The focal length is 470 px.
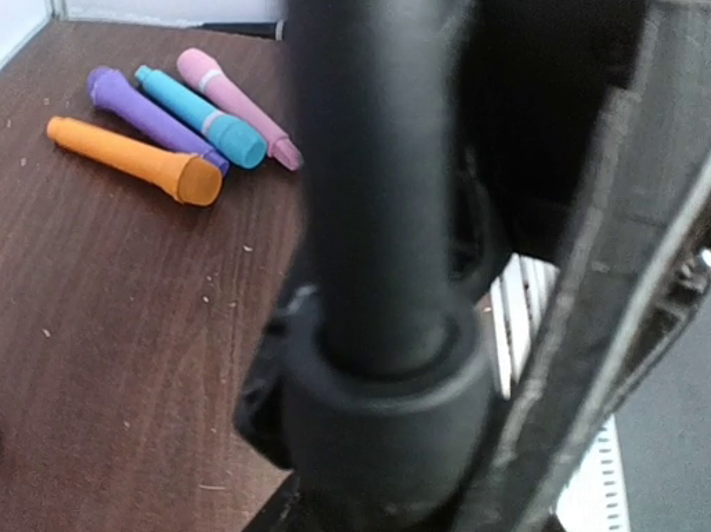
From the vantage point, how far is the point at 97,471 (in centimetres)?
30.0

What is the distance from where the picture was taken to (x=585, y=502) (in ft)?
1.16

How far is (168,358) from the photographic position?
0.36 m

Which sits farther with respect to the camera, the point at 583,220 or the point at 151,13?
the point at 151,13

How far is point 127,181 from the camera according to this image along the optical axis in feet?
1.49

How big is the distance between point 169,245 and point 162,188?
60 mm

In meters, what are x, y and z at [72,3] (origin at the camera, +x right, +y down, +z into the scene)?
(-0.524, -0.464, 0.650)

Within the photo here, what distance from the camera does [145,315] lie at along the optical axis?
14.99 inches

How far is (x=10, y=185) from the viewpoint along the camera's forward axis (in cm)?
41.9

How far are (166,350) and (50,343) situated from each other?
109mm

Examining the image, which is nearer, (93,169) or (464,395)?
(464,395)

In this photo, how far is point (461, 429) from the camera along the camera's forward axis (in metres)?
0.04

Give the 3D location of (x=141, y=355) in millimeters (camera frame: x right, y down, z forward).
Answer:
(-180, 75, 361)

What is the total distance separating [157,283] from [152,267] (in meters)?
0.02

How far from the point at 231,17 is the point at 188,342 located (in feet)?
1.89

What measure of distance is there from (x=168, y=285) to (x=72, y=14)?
2.123 feet

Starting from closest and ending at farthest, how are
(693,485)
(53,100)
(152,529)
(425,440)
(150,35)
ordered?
(425,440), (152,529), (693,485), (53,100), (150,35)

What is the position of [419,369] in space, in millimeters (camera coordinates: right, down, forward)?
(6, 9, 40)

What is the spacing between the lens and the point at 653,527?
1.126 feet

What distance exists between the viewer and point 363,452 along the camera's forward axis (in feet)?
0.13

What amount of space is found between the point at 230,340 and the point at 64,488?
189mm

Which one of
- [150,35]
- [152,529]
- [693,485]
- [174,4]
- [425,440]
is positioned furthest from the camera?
[174,4]
